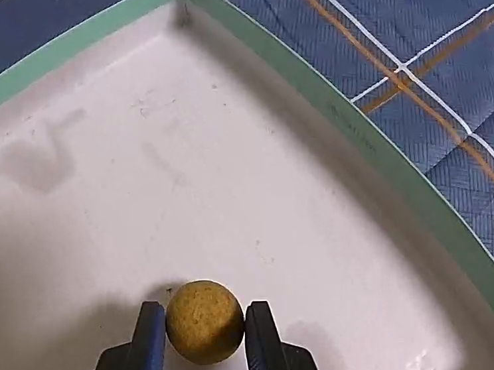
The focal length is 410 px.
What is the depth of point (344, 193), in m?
0.15
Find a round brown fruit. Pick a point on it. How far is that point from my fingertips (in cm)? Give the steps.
Where the fingertips would meet: pixel (203, 321), depth: about 12.9 cm
Round brown fruit: pixel (203, 315), depth: about 11.8 cm
Ahead = object depth - fingertip depth = 11.8 - 12.9 = -1.1 cm
Right of the fingertips: about 0.0 cm
Down from the fingertips: about -0.5 cm
Straight-line distance = sqrt(ahead^2 + right^2 + down^2) = sqrt((-1.1)^2 + 0.0^2 + (-0.5)^2) = 1.2 cm
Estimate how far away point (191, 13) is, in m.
0.19
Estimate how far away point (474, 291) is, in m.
0.12
